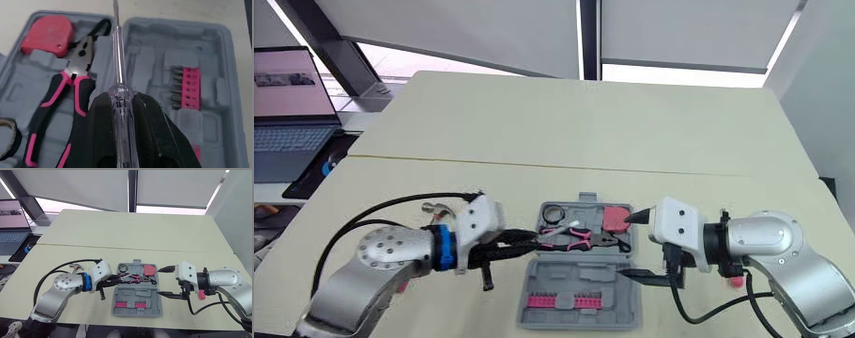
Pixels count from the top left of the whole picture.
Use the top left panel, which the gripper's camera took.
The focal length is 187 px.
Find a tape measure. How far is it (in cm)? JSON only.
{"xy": [48, 34], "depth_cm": 22.6}
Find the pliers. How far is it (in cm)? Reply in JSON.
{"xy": [77, 96], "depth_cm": 18.4}
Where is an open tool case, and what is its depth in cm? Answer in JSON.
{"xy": [152, 61], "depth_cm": 19.7}
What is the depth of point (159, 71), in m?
0.195
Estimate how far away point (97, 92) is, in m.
0.186
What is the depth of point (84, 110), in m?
0.180
